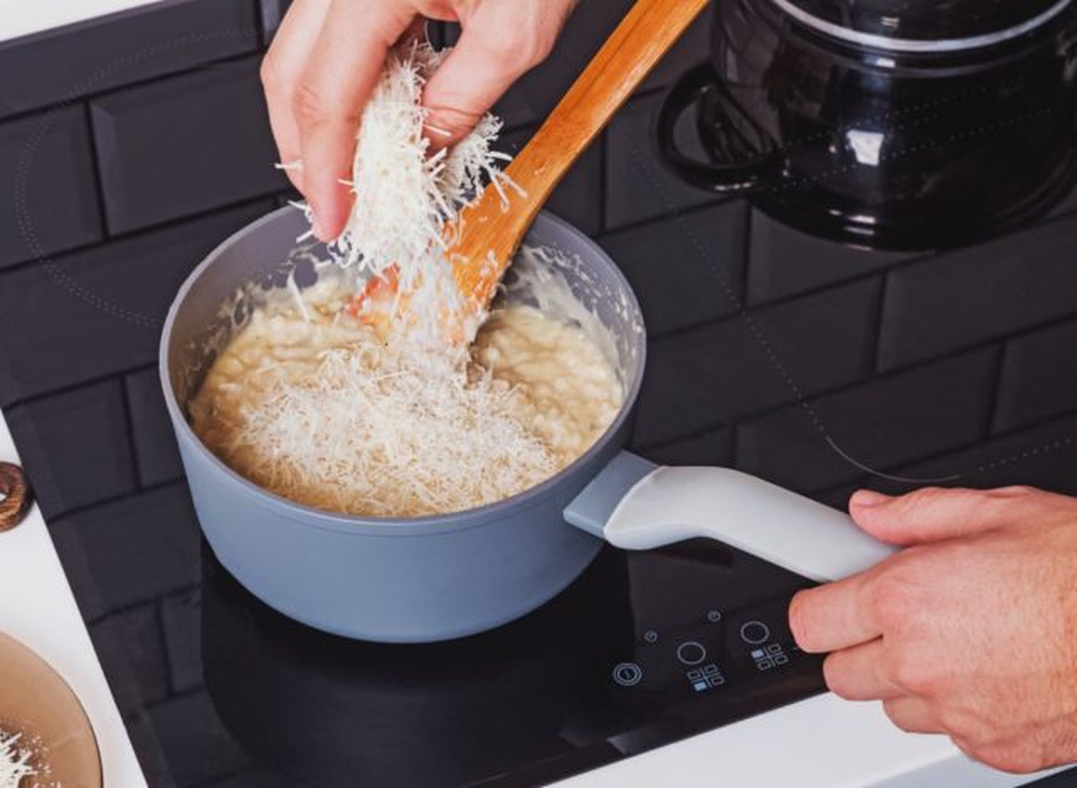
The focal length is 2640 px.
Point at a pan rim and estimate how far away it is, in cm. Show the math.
Position in the image: (397, 522)
Endpoints: (172, 421), (633, 408)
Size in the image = sqrt((633 - 172)**2 + (421 - 408)**2) = 461 px
Actual size ~ 16.9 cm
Depth = focal length * actual size / size in the image = 2640 * 16.9 / 461 = 96.8 cm
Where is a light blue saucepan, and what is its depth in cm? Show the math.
Position in the image: (483, 537)
Endpoints: (180, 447), (887, 548)
Size in the image = sqrt((887 - 180)**2 + (548 - 447)**2) = 714 px
Actual size ~ 27.0 cm
Depth = focal length * actual size / size in the image = 2640 * 27.0 / 714 = 99.8 cm
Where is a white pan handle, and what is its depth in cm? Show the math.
Position in the image: (721, 517)
Endpoints: (583, 494), (896, 548)
Size in the image = sqrt((896 - 583)**2 + (548 - 494)**2) = 318 px
Actual size ~ 11.8 cm
Depth = focal length * actual size / size in the image = 2640 * 11.8 / 318 = 98.0 cm
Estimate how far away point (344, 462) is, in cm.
105.5
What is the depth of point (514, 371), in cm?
113.4
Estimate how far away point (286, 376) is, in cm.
111.6
